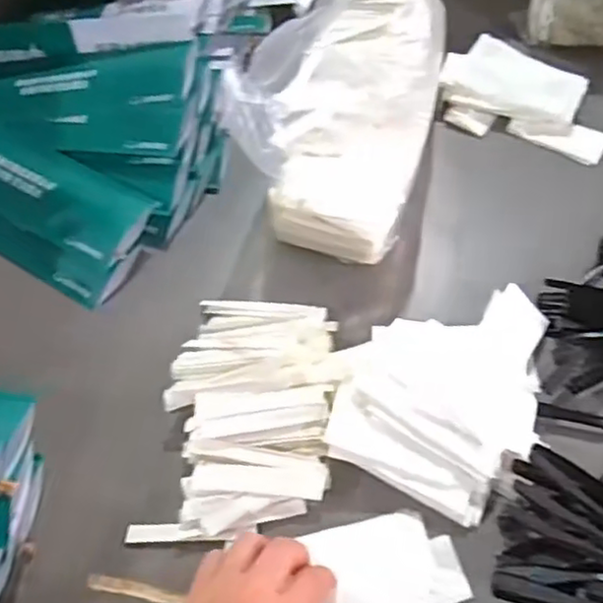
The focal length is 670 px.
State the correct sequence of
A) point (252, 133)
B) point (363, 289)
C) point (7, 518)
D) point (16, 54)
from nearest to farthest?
1. point (7, 518)
2. point (252, 133)
3. point (363, 289)
4. point (16, 54)

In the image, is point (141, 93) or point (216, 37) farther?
point (216, 37)

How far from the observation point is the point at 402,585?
1.485 feet

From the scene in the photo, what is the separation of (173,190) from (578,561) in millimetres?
438

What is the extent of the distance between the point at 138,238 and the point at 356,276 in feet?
0.653

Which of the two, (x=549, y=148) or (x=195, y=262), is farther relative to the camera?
(x=549, y=148)

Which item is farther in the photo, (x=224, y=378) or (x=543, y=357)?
(x=543, y=357)

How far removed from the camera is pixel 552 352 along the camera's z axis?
54.7 cm

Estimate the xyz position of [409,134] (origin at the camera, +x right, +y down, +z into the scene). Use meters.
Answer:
(0.090, -0.139, 0.548)

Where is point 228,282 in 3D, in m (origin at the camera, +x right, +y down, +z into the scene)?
(-0.065, -0.018, 0.594)

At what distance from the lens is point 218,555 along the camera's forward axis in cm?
42.2

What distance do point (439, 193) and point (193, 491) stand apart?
0.358 metres

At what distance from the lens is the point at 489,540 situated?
1.548 feet

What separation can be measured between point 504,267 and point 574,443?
0.545 ft

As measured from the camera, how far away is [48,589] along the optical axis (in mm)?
463

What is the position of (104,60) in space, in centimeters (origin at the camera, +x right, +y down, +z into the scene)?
(-19.3, -23.8, 64.9)

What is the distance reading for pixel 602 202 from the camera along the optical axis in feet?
2.038

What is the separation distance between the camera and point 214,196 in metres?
0.645

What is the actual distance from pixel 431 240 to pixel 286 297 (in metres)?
0.146

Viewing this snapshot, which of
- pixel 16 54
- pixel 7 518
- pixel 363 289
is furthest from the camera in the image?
pixel 16 54

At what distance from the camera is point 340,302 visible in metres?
0.597

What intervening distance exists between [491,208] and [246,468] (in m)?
0.337

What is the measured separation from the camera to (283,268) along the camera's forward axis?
0.601 metres
